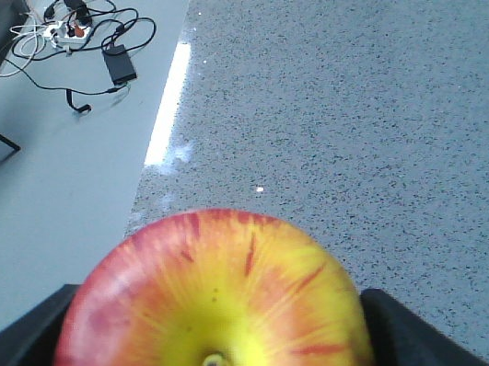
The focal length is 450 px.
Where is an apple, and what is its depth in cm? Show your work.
Location: (217, 326)
Edges: (63, 325), (365, 325)
Apparent span = 365 − 63 = 302 px
Real span ≈ 6.3 cm
Distance = focal length × real span ÷ apparent span = 450 × 6.3 ÷ 302 = 9.4 cm
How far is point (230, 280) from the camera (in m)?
0.095
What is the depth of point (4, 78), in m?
1.981
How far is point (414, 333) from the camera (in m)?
0.090
